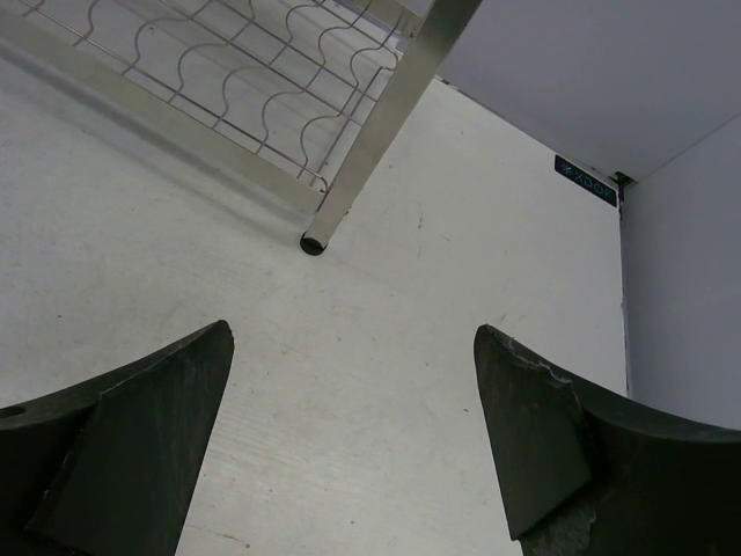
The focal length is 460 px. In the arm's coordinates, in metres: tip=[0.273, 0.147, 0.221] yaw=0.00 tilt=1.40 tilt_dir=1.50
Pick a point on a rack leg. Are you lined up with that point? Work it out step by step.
Rack leg: pixel (364, 151)
Going straight down, the gripper lands at: (252, 438)
Gap right in the image ≈ 0.031 m
Gap up in the image ≈ 0.164 m
Image right, in the arm's axes = (cos(yaw), sin(yaw)) = (cos(0.00), sin(0.00)) = (1.000, 0.000)
Image up, in the arm's axes = (-sin(yaw), cos(yaw)) = (0.000, 1.000)
Move = gap right × image right + gap up × image up = 0.031 × (1.000, 0.000) + 0.164 × (0.000, 1.000) = (0.031, 0.164) m
Target = tip + move = (0.273, 0.147) + (0.031, 0.164) = (0.304, 0.311) m
Length of the move = √(0.031² + 0.164²) = 0.167 m
Lined up (within 0.02 m)? 0.167 ≥ 0.02, so no
